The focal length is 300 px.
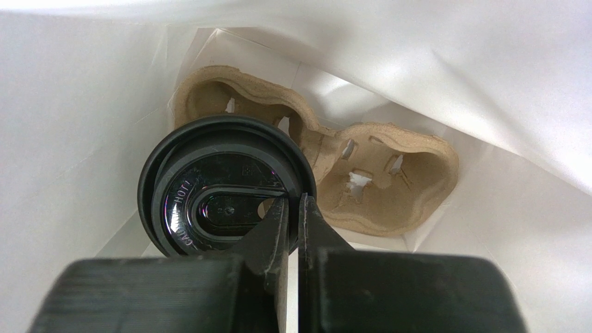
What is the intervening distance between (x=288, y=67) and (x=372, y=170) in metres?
0.12

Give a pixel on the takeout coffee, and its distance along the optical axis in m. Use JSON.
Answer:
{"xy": [208, 173], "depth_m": 0.143}

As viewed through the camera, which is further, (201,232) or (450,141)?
(450,141)

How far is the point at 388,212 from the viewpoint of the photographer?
0.27 meters

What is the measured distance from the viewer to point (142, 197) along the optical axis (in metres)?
0.15

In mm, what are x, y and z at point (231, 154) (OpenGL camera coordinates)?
(-28, 5, -140)

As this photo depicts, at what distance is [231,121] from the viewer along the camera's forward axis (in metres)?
0.14

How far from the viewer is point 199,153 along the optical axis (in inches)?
5.42

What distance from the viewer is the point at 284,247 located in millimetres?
87

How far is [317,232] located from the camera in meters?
0.09

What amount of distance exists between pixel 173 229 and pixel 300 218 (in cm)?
7.5

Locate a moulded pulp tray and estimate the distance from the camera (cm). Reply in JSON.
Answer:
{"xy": [375, 166], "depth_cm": 27.0}

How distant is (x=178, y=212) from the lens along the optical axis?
0.15 meters

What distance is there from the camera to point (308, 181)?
15.1cm

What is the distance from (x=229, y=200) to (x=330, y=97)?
145mm

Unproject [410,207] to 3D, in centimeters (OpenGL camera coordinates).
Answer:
(10.4, -3.7, -26.1)

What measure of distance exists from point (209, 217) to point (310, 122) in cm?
10.0

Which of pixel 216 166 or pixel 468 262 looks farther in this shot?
pixel 216 166

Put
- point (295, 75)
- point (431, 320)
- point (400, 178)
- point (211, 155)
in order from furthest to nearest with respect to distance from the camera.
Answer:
point (400, 178), point (295, 75), point (211, 155), point (431, 320)
